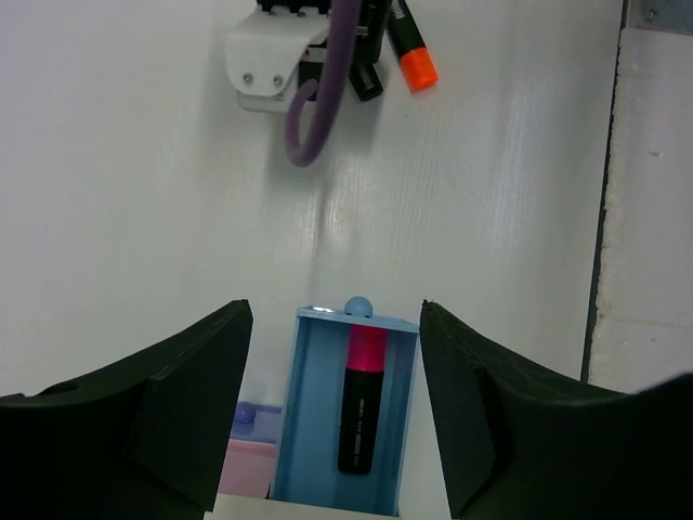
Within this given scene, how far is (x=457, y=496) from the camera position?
102 mm

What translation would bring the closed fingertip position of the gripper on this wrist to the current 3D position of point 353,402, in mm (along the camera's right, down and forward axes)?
(9, 80, 144)

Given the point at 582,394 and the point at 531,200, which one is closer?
the point at 582,394

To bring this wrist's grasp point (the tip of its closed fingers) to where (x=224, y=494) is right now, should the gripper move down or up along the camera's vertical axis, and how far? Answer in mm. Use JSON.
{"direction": "down", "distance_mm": 112}

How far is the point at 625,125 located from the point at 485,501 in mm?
443

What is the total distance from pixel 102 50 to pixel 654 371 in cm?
60.8

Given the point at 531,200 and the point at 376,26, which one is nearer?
the point at 376,26

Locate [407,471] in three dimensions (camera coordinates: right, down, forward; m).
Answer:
(0.053, 0.195, 0.391)

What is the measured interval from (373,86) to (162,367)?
14.37 inches

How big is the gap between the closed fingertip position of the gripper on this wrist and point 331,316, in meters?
0.100

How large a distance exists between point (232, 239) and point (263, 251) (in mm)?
32

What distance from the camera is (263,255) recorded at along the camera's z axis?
0.398m

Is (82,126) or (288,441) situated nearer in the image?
(288,441)

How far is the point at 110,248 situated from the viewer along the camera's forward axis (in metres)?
0.395

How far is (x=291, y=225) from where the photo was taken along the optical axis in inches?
15.74

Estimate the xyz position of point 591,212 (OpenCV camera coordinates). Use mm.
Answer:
(233, -46, 406)

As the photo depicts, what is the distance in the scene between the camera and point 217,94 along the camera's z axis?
40.4 centimetres

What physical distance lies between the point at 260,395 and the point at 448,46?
380mm

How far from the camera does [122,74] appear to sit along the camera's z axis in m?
0.403

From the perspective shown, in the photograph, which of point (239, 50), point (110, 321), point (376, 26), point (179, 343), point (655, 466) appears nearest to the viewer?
point (655, 466)

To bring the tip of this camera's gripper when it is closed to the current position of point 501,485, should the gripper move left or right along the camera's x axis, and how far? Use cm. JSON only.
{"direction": "right", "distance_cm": 3.3}

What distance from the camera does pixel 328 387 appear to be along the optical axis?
12.15 inches

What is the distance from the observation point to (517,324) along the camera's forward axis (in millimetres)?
400

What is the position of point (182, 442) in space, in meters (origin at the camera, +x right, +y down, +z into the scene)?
(-0.037, 0.040, 0.094)

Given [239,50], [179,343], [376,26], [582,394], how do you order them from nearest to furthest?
[582,394], [179,343], [239,50], [376,26]

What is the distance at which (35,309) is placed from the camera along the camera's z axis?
1.283 ft

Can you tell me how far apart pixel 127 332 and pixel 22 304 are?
10.1 cm
